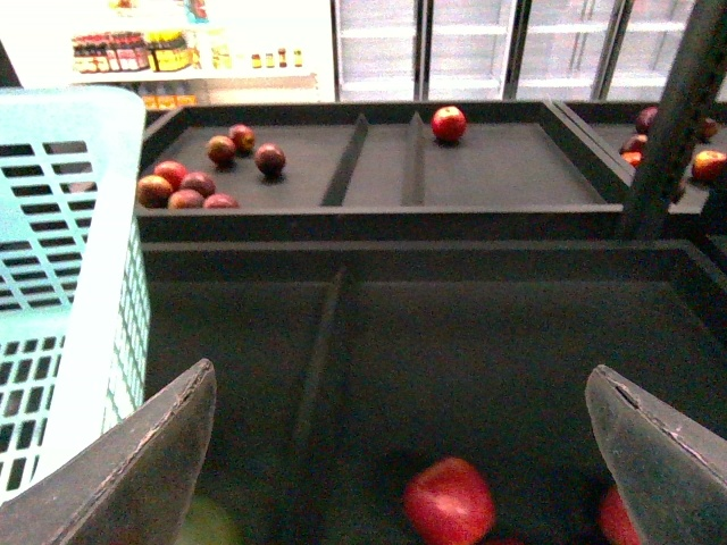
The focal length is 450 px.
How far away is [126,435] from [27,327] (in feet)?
1.28

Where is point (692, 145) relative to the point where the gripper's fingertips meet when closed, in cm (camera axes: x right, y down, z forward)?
(47.3, -21.6, 55.5)

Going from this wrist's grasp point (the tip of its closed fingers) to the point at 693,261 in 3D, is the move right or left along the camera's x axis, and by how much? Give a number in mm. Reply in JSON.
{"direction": "right", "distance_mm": 509}

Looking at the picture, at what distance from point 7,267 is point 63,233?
0.183ft

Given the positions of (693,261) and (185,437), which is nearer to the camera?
(185,437)

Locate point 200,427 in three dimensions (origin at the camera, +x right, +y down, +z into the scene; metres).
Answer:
(-0.032, 0.030, 0.089)

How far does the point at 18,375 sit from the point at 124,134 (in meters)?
0.23

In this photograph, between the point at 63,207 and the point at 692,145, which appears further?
the point at 692,145

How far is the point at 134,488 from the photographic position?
0.229 feet

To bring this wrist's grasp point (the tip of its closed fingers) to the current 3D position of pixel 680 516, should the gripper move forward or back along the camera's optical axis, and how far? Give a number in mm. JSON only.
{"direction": "back", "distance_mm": 26}

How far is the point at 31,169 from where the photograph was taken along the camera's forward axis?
30.8 centimetres

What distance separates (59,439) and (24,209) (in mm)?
237

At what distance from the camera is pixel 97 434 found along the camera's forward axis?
16.4cm

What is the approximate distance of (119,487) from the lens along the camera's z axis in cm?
6.6

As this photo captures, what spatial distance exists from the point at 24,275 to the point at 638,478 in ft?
1.40

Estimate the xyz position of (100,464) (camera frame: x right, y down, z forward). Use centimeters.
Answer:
(-4.0, 2.8, 6.7)

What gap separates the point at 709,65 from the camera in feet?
1.89

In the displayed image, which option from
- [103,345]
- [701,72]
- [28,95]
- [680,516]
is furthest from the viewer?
[701,72]

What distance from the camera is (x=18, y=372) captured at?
1.175ft

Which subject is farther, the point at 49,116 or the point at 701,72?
the point at 701,72

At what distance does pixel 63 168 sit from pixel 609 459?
400mm

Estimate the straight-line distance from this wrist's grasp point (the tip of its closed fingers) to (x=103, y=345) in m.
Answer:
0.14

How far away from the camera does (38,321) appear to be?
0.38 metres

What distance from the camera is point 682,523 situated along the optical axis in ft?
0.24

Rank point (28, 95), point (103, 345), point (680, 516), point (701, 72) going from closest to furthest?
1. point (680, 516)
2. point (103, 345)
3. point (28, 95)
4. point (701, 72)

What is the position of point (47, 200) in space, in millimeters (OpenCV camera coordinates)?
(-225, -55, 319)

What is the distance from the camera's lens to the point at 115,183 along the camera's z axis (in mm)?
242
